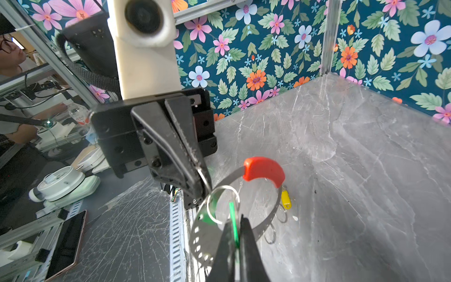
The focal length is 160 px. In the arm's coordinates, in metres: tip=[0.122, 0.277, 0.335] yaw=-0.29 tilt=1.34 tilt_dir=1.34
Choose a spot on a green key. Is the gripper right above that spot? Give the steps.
Green key: at (233, 212)
Where the gripper would land: below the picture
Offset right in the picture ≈ 0.002 m
Offset up in the picture ≈ 0.004 m
Picture right, in the arm's axes = (cos(yaw), sin(yaw)) = (cos(-0.29), sin(-0.29)) = (0.958, -0.286)
Picture up, in the arm's axes = (-sin(yaw), cos(yaw)) = (0.286, 0.958)
Move = offset right × picture right + offset up × picture up = 0.002 × (0.958, -0.286) + 0.004 × (0.286, 0.958) = (0.003, 0.003) m
Goal = tip + move = (0.122, 0.277) + (0.003, 0.003) = (0.125, 0.280) m
Distance to move = √(0.003² + 0.003²) = 0.004 m
Lined up (within 0.02 m)? 0.004 < 0.02, so yes
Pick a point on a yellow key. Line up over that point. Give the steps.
Yellow key: at (286, 198)
Where the gripper would land: below the picture
Offset right in the picture ≈ 0.064 m
Offset up in the picture ≈ 0.175 m
Picture right, in the arm's axes = (cos(yaw), sin(yaw)) = (cos(-0.29), sin(-0.29)) = (0.958, -0.286)
Picture up, in the arm's axes = (-sin(yaw), cos(yaw)) = (0.286, 0.958)
Move = offset right × picture right + offset up × picture up = 0.064 × (0.958, -0.286) + 0.175 × (0.286, 0.958) = (0.111, 0.149) m
Goal = tip + move = (0.122, 0.277) + (0.111, 0.149) = (0.233, 0.426) m
Distance to move = √(0.111² + 0.149²) = 0.186 m
Lined up already (within 0.02 m)? 0.186 ≥ 0.02, so no
